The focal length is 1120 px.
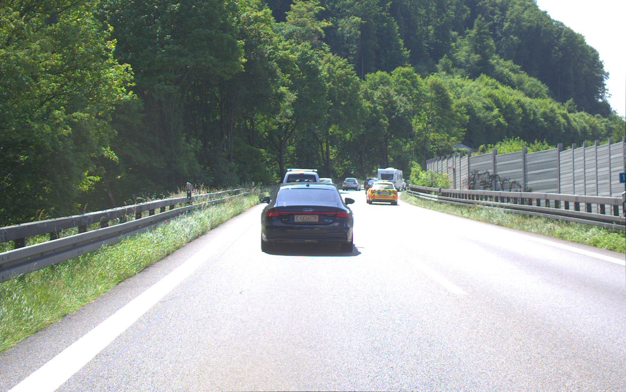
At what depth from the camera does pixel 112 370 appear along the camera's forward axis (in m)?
8.88

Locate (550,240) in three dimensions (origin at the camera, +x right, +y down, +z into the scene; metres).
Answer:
(6.17, 1.23, 28.77)

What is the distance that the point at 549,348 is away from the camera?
407 inches

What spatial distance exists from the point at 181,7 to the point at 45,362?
6043 centimetres

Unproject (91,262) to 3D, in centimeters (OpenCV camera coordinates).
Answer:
(-308, 97, 1567)

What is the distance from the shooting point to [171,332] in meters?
11.1

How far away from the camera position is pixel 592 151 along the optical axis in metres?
49.1

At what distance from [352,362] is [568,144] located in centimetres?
4595

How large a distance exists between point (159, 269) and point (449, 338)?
8.55m

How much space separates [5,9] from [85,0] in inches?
82.3

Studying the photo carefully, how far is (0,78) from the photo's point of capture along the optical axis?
24.3m

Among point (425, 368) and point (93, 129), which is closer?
point (425, 368)

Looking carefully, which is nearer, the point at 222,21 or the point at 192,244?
the point at 192,244

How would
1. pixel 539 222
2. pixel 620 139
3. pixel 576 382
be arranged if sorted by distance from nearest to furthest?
pixel 576 382 < pixel 539 222 < pixel 620 139

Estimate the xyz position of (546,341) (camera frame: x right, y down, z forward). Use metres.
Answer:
(2.27, 1.43, 10.78)

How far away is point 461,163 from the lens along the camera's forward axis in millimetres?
74646

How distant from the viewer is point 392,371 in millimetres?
9063

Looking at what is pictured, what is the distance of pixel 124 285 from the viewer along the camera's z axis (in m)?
15.5

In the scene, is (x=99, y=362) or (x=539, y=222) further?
(x=539, y=222)

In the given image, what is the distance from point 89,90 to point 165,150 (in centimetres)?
4147

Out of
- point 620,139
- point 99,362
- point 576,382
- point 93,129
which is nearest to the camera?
point 576,382

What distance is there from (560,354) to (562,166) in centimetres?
4576

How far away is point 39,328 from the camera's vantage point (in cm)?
1069
